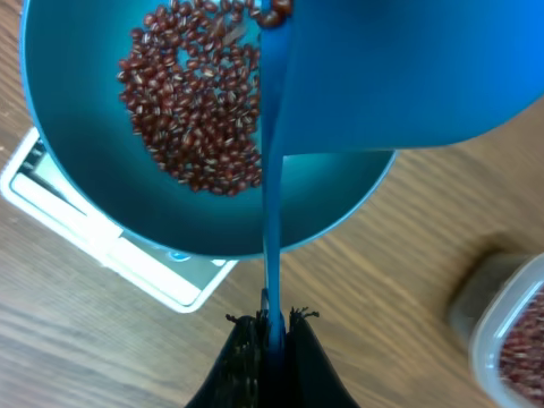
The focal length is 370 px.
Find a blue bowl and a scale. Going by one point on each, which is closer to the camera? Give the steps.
Blue bowl: at (74, 35), depth ≈ 17.1 cm
Scale: at (179, 278), depth ≈ 25.3 cm
Compare the depths: 17.1 < 25.3
Closer: blue bowl
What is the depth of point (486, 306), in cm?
25.3
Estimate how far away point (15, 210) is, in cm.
24.8
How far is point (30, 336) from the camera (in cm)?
26.1
